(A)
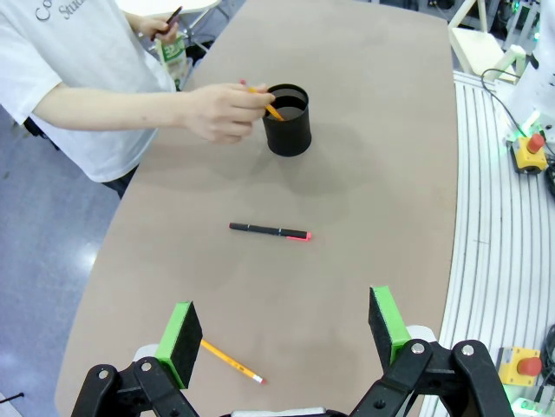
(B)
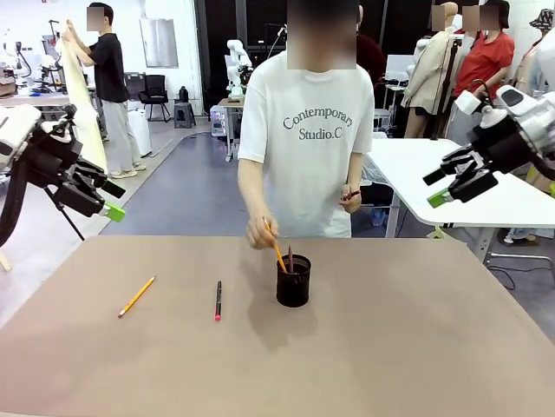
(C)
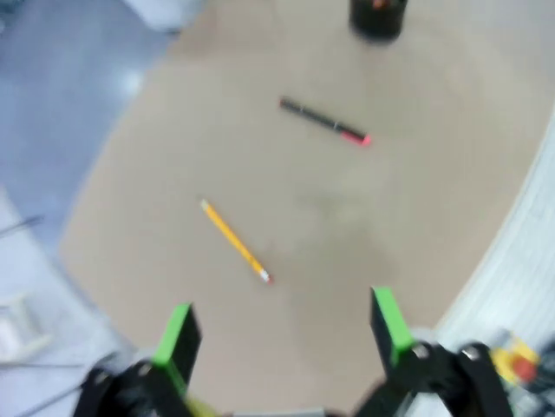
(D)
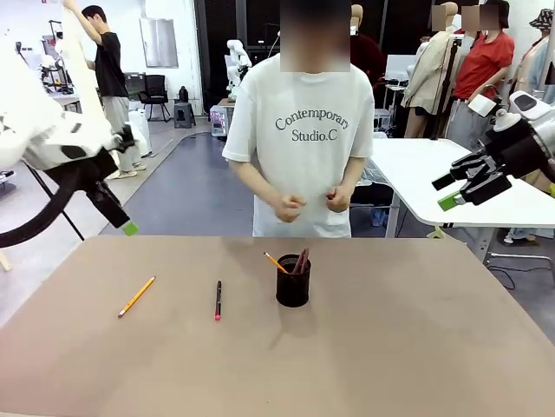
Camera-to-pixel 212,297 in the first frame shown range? 18.7 in
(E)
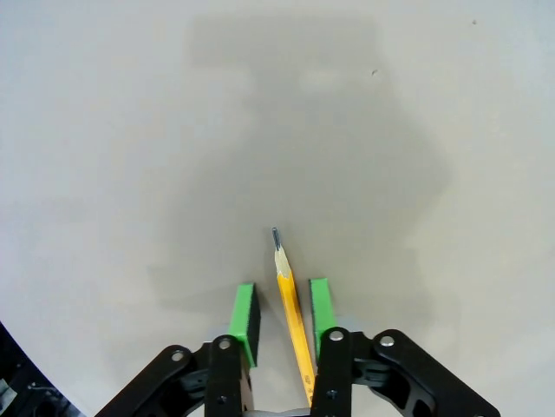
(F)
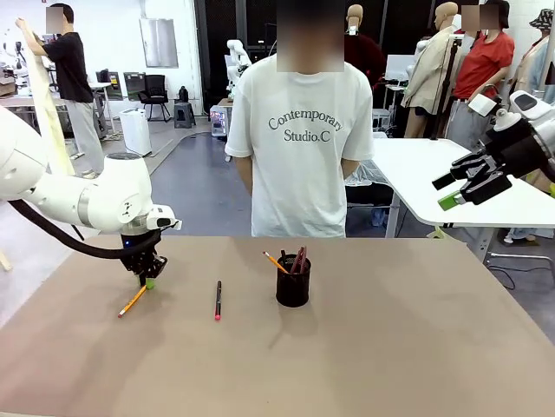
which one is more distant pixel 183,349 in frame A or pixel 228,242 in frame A pixel 228,242 in frame A
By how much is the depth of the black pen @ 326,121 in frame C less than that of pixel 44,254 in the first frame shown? 49.6 in
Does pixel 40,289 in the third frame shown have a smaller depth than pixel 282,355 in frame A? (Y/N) N
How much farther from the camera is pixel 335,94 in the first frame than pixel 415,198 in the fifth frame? 18.5 in
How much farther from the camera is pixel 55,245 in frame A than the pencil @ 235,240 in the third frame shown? 49.1 in
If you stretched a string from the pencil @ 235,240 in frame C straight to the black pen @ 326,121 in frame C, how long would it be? 8.0 in
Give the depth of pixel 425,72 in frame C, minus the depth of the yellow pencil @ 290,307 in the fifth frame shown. 9.2 in
